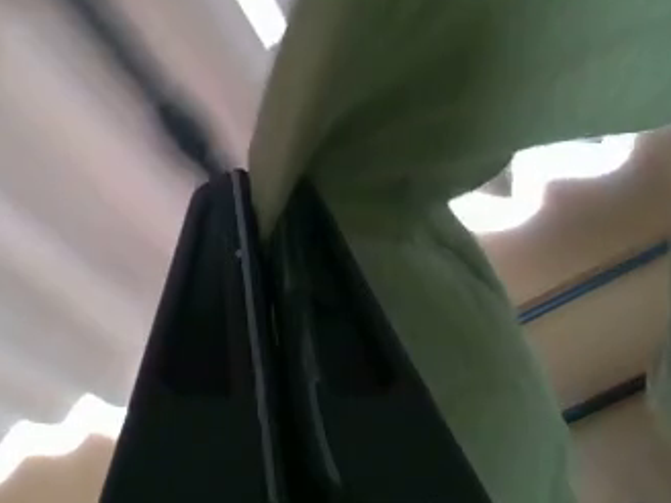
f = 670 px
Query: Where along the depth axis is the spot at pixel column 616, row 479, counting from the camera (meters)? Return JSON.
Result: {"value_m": 1.018}
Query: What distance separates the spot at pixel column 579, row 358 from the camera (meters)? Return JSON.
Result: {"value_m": 1.057}
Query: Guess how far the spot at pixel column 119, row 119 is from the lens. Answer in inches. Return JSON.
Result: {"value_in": 26.0}
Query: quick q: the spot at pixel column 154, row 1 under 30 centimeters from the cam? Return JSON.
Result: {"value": false}
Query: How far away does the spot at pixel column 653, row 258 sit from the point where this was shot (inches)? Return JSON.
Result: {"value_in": 43.1}
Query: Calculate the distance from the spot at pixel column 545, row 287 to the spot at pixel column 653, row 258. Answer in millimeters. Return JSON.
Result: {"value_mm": 154}
